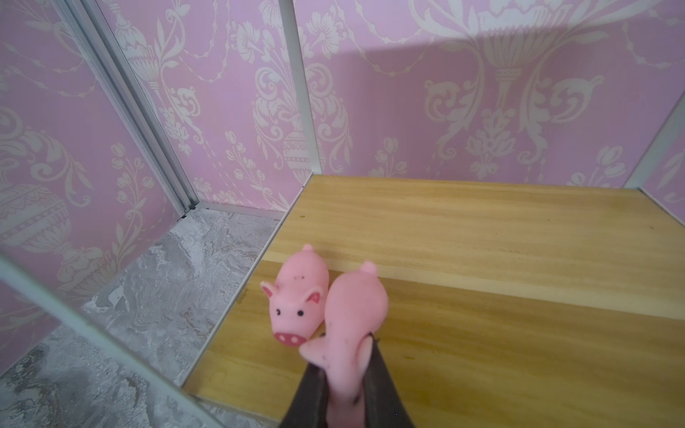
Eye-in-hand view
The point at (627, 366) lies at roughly 10.8 cm from the camera.
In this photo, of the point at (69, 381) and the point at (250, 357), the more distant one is the point at (69, 381).
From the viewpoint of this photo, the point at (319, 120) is 37.7 cm away.
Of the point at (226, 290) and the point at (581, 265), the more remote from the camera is the point at (226, 290).
